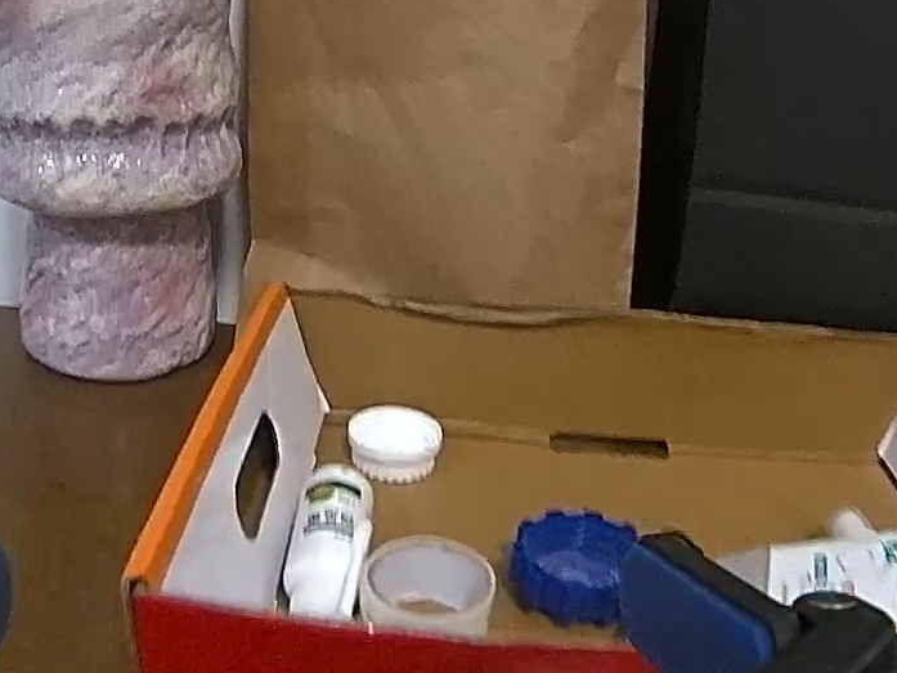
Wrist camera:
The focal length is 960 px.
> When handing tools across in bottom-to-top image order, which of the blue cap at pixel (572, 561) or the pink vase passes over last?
the pink vase
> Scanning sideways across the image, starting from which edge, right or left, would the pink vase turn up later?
right
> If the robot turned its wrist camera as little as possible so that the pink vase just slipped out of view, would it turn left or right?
right
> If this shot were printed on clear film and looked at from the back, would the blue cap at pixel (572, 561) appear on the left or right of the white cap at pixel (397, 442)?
left
